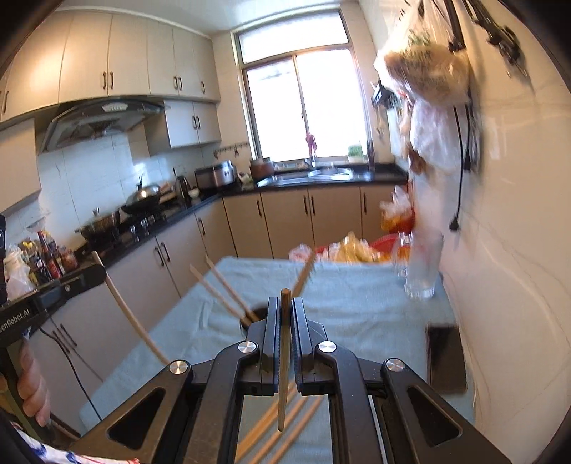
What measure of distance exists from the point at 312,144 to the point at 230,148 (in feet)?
3.01

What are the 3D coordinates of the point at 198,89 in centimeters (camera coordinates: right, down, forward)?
(-75.1, -142.8, 150.6)

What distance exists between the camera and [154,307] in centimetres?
109.8

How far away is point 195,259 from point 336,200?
1.07 m

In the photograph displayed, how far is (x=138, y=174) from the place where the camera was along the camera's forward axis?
1.46m

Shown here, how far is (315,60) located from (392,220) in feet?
5.48

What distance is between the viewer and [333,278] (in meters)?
0.57

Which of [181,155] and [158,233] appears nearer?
[158,233]

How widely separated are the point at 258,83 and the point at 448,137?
2024mm

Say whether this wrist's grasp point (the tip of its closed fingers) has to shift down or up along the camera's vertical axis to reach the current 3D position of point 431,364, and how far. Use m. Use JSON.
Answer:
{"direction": "down", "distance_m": 0.168}

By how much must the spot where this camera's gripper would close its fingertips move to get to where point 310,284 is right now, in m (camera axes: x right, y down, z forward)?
(0.075, 0.064, 0.437)

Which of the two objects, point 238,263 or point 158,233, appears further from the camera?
point 158,233

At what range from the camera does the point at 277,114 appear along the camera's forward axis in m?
1.89

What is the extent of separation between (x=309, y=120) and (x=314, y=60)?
649 millimetres

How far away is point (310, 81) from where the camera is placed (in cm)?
161.7

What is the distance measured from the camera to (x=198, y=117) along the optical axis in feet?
5.55

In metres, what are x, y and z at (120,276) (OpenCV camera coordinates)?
(-0.825, 0.155, 0.889)

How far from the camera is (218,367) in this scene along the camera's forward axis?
6.5 centimetres

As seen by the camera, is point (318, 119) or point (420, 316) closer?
point (420, 316)

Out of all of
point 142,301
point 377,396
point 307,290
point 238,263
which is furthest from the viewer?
point 142,301

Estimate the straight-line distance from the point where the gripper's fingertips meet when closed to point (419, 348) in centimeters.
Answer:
35.5

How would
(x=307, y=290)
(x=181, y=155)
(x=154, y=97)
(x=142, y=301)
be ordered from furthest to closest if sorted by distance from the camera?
(x=181, y=155), (x=154, y=97), (x=142, y=301), (x=307, y=290)

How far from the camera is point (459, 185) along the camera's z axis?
47.2 cm

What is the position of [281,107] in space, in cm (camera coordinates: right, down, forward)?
(-0.6, -136.5, 184.1)

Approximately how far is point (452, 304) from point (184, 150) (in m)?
2.41

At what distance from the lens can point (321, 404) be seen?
0.27 meters

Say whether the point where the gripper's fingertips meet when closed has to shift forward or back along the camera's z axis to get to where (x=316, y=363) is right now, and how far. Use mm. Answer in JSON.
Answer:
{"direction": "back", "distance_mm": 55}
